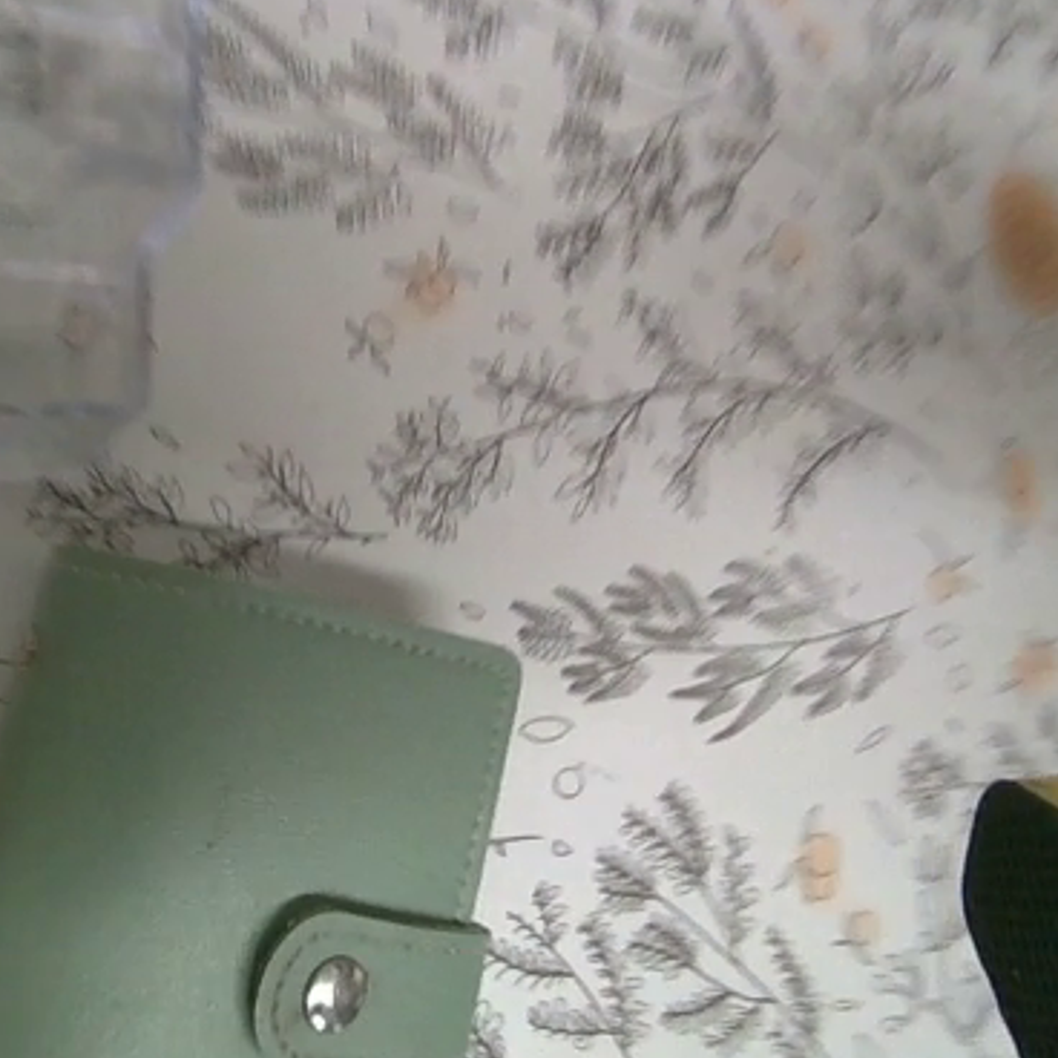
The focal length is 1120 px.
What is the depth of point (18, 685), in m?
0.151
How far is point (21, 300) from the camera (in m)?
0.170
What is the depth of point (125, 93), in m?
0.182
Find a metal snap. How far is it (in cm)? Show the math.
Pixel: (329, 993)
Endpoints: (306, 1022), (361, 967)
Apparent span = sqrt((361 - 306)^2 + (1022 - 967)^2) = 78 px
True span ≈ 1.0 cm
Depth = focal length * true span / apparent span = 1120 * 1.0 / 78 = 14.4 cm
